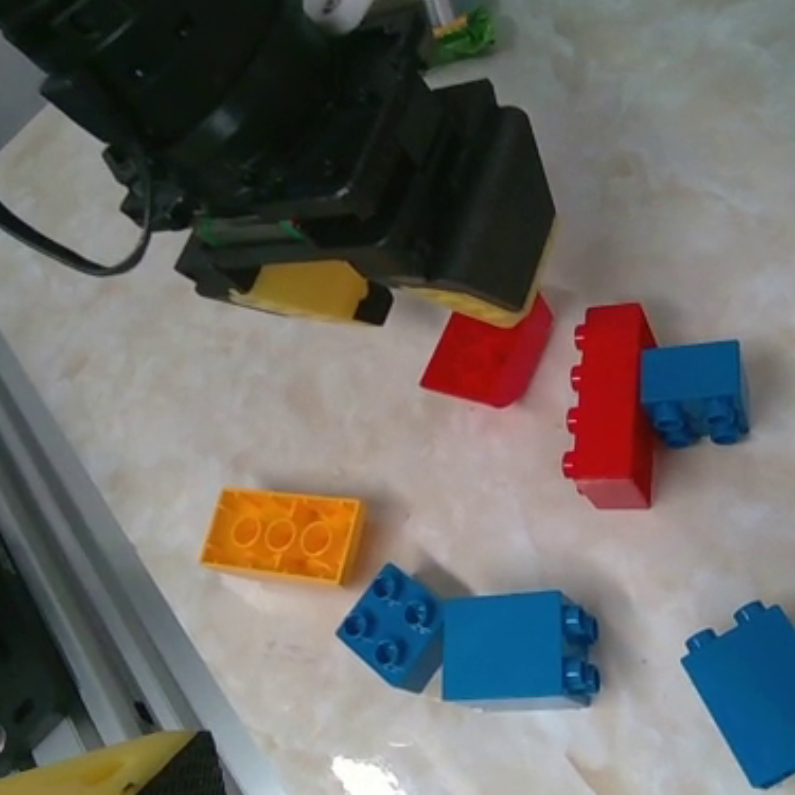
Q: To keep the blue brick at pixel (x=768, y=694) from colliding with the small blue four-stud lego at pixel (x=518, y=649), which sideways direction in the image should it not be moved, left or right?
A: Left.
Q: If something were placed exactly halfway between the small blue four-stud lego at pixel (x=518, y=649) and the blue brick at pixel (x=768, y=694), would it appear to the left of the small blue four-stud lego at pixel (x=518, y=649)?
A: No.
